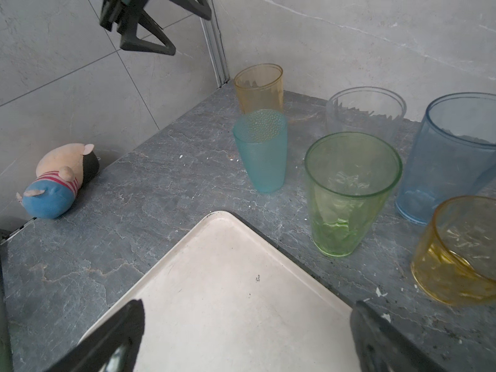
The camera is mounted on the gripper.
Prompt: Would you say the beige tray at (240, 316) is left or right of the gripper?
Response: left

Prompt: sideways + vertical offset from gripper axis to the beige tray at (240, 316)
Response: left 0.01 meters, down 0.16 meters

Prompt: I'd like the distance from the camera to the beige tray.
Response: 0.26 meters

